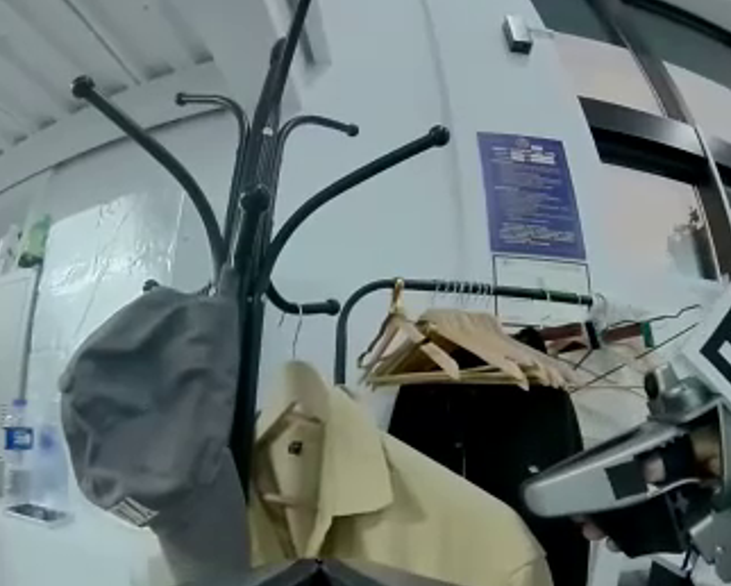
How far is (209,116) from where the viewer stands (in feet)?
4.464

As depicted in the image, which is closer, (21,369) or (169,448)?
(169,448)

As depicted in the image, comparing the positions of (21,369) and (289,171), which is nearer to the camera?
(21,369)

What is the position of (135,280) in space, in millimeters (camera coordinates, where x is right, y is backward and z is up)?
(-433, -579, 45)

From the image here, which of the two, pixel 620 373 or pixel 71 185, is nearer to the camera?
pixel 620 373

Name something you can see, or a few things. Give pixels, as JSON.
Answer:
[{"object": "shirt", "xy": [396, 498]}]

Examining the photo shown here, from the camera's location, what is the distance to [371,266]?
3.394 ft

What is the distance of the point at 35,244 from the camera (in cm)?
67.6

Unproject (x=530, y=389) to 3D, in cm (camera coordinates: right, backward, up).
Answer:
(32.2, -62.6, -17.0)

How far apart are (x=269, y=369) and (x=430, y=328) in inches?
19.19

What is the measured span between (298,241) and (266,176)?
28.61 inches

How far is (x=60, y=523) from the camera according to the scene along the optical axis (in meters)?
0.364

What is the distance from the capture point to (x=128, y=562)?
0.327 metres

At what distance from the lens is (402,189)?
3.693 feet

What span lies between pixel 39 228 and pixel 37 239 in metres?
0.044

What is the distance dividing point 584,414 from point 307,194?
40.55 inches

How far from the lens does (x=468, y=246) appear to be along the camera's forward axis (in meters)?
1.038

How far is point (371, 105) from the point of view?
1.283 meters
